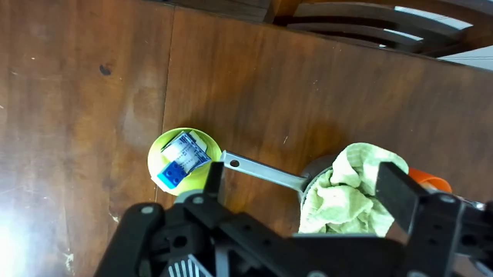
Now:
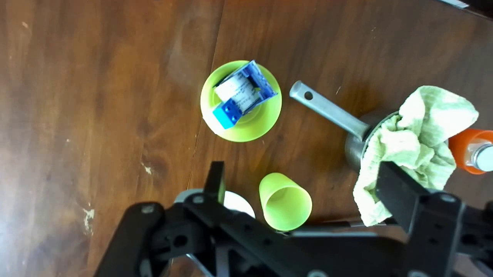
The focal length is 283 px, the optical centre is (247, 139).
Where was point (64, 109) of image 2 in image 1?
[39, 172]
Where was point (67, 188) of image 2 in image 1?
[49, 236]
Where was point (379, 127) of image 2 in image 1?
[315, 181]
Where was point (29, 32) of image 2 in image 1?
[5, 113]
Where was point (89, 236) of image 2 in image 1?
[71, 276]
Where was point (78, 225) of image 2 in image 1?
[61, 267]
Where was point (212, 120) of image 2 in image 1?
[158, 182]
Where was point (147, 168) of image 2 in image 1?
[114, 218]
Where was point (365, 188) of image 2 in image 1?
hidden
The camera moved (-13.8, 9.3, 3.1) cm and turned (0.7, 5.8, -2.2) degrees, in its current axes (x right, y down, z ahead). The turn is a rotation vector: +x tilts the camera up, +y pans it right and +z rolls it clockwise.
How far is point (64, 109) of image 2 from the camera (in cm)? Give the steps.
Match in image 1: (39, 172)
Lens distortion: small
Corrected for the turn = (39, 172) rotated by (-0.7, -5.8, 2.2) degrees = (-11, 169)
Parallax in x = -11 - 64 = -75 px
Pixels from centre = -11 - 247 = -258 px
Depth = (focal length × move right - pixels from centre × move ahead) / parallax = (283 × (-13.8) - (-258) × 3.1) / (-75) = (-3905.4 - (-799.8)) / (-75) = -3105.6 / (-75) = 41.4 cm
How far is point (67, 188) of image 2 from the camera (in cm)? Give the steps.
Match in image 1: (49, 236)
Lens distortion: small
Corrected for the turn = (49, 236) rotated by (-0.7, -5.8, 2.2) degrees = (-2, 239)
Parallax in x = -2 - 67 = -69 px
Pixels from centre = -2 - 247 = -249 px
Depth = (focal length × move right - pixels from centre × move ahead) / parallax = (283 × (-13.8) - (-249) × 3.1) / (-69) = (-3905.4 - (-771.9)) / (-69) = -3133.5 / (-69) = 45.4 cm
